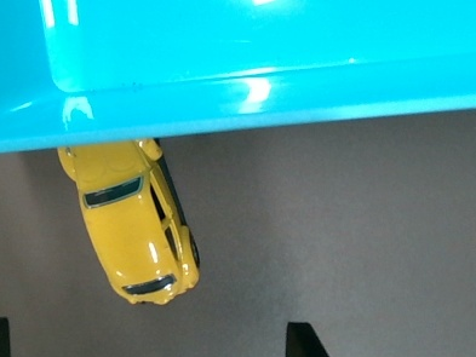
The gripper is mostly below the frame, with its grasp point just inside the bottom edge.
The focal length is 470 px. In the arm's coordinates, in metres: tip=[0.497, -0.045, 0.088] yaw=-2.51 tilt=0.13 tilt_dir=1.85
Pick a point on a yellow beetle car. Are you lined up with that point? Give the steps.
Yellow beetle car: at (143, 241)
Where the gripper would land: (162, 271)
Offset right in the picture ≈ -0.010 m
Offset up in the picture ≈ 0.016 m
Picture right, in the arm's axes = (cos(yaw), sin(yaw)) = (cos(-2.51), sin(-2.51)) = (-0.807, -0.590)
Picture up, in the arm's axes = (-sin(yaw), cos(yaw)) = (0.590, -0.807)
Move = offset right · picture right + offset up · picture up = -0.010 · (-0.807, -0.590) + 0.016 · (0.590, -0.807) = (0.018, -0.007) m
Target = tip + move = (0.497, -0.045) + (0.018, -0.007) = (0.515, -0.052) m
Distance to move = √(0.018² + (-0.007)²) = 0.019 m
Lined up (within 0.02 m)? 0.019 < 0.02, so yes
